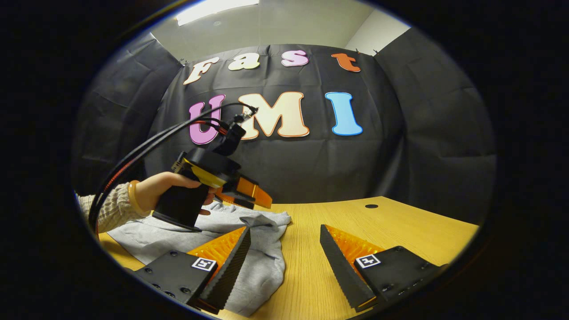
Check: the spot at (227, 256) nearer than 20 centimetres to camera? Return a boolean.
True
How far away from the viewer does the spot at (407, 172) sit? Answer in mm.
689 millimetres.
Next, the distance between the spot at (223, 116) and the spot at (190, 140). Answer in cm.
29.3 centimetres.
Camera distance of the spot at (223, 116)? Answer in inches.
29.3 inches.
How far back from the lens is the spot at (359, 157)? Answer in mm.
709 millimetres.
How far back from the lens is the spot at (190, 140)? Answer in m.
0.776 metres.
